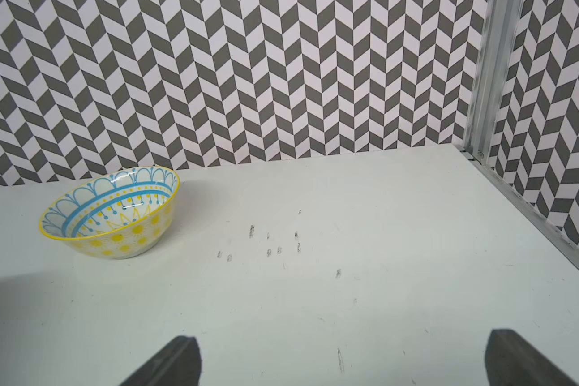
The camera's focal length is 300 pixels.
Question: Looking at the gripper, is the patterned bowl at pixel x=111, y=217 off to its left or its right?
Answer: left

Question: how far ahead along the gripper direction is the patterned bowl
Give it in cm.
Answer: 21.9

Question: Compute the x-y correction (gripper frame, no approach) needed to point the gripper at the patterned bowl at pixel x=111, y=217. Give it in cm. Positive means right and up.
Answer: -24.2, -11.1

